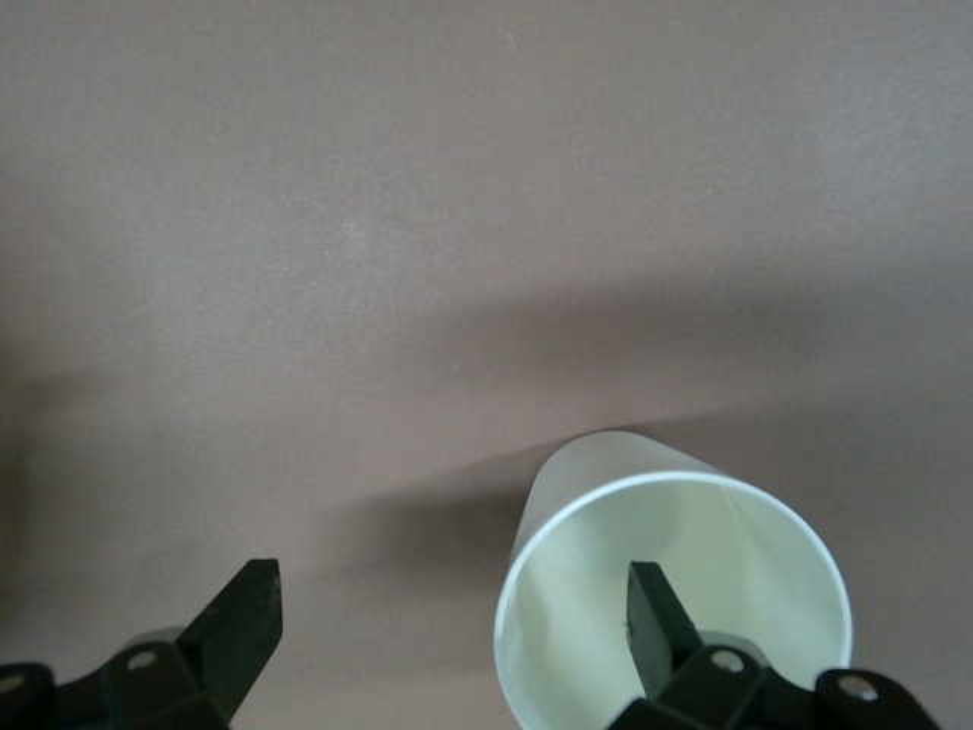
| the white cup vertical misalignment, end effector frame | Down: 0.019 meters |
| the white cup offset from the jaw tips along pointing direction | 0.030 meters |
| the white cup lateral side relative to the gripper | Right |
